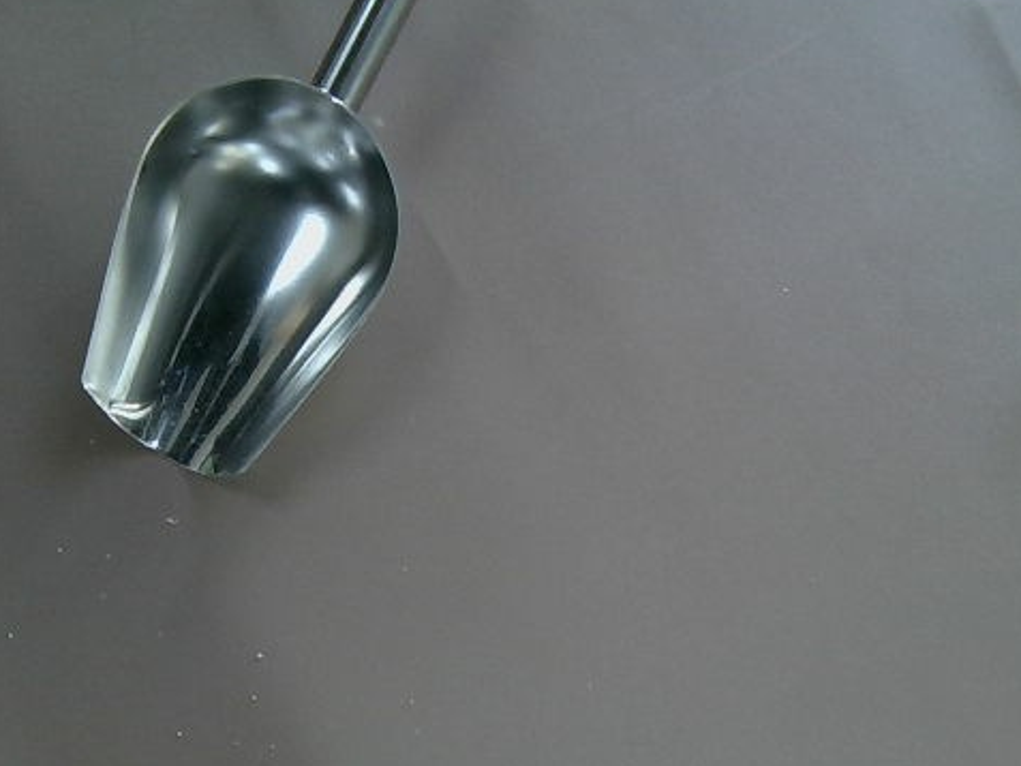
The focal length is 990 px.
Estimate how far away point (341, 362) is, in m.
0.39
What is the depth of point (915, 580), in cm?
39.5
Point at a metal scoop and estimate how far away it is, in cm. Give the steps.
Location: (257, 232)
Endpoints: (145, 149), (395, 244)
Size in the image = √((395 − 145)² + (244 − 149)²) = 267 px
Physical size ≈ 9.3 cm
Depth = focal length × physical size ÷ size in the image = 990 × 9.3 ÷ 267 = 34.5 cm
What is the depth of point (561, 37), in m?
0.40
